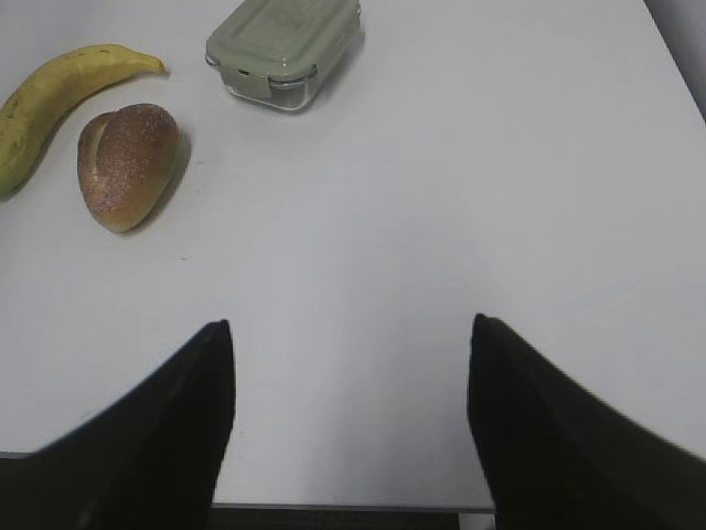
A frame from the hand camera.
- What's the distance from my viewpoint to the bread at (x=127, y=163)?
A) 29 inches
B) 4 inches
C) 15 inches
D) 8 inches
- C
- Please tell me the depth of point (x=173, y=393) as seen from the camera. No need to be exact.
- 3 inches
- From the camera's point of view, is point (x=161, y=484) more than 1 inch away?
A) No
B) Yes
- B
